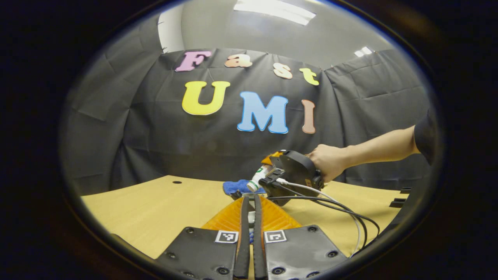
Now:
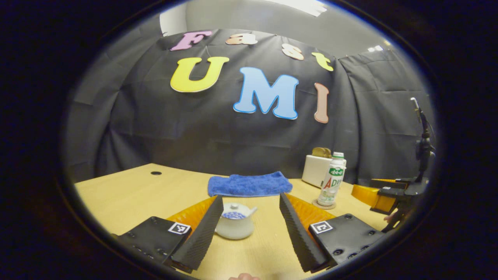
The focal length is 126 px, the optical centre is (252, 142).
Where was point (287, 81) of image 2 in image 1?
[278, 101]
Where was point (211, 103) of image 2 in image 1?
[218, 123]
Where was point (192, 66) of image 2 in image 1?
[199, 90]
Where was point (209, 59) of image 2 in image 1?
[213, 83]
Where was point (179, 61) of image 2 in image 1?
[186, 84]
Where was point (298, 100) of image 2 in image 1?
[288, 117]
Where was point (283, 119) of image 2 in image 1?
[277, 134]
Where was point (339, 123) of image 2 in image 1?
[325, 132]
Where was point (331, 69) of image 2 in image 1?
[317, 83]
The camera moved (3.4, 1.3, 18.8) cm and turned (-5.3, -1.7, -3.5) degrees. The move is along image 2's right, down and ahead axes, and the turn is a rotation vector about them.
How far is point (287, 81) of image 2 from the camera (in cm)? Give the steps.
In image 1: (278, 101)
Lens distortion: too large to triangulate
Depth by eye ≈ 70.2 cm
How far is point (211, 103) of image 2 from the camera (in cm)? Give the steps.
In image 1: (218, 123)
Lens distortion: too large to triangulate
Depth by eye ≈ 63.8 cm
